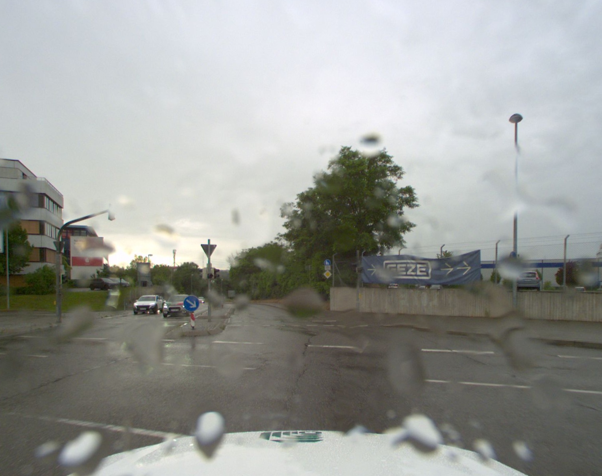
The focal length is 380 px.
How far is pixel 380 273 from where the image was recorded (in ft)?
69.8

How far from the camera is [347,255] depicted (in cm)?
2979

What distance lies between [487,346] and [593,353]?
6.88 feet

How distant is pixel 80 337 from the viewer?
44.4 ft

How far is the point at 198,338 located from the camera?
11.8 m

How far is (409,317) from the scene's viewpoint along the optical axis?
18032 millimetres

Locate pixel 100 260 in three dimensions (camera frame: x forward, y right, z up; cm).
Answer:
(7588, -4073, -458)

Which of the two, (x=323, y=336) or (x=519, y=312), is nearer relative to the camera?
(x=323, y=336)

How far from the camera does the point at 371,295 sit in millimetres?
21494

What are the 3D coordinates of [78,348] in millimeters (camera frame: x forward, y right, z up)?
(10396, -6391, -3112)

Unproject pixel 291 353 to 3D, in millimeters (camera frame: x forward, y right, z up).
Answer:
(8833, -213, -2720)

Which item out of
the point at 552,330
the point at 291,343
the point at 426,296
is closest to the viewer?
the point at 291,343

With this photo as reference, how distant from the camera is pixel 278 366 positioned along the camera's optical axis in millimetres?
7301

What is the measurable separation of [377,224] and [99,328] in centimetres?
1824

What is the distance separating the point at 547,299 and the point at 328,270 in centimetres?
1263

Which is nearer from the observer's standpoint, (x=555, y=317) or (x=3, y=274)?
(x=555, y=317)

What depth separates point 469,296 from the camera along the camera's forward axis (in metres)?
17.1

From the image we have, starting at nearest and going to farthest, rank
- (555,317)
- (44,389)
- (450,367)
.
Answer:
(44,389) → (450,367) → (555,317)

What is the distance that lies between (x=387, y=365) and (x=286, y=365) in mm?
1973

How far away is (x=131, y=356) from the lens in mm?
8982

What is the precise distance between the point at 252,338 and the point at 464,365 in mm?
6463

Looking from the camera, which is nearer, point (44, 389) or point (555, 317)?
point (44, 389)

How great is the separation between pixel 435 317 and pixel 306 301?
65.7 ft
